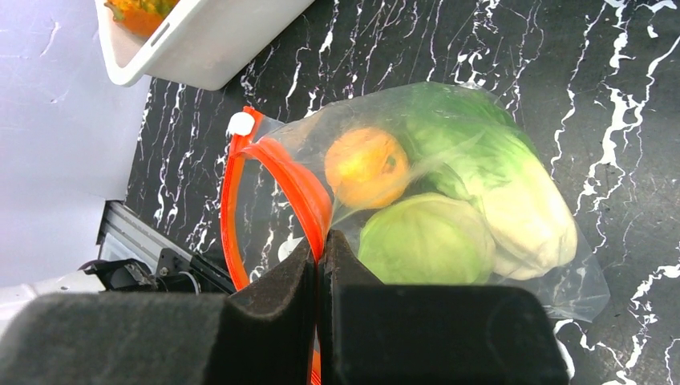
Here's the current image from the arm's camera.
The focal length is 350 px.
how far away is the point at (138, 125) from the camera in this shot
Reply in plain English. The z-distance from the camera to the point at (138, 125) is 0.658 metres.
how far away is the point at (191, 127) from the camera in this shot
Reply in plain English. The z-distance from the camera to the point at (191, 127) is 0.573 metres.
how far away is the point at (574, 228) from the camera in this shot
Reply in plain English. The z-distance from the camera to the point at (574, 228) is 0.289 metres.
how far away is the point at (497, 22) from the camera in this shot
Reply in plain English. The z-distance from the camera to the point at (497, 22) is 0.334 metres.
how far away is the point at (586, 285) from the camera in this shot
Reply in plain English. The z-distance from the camera to the point at (586, 285) is 0.287 metres.
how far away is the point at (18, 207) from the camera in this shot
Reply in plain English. The z-distance from the camera to the point at (18, 207) is 0.576 metres.
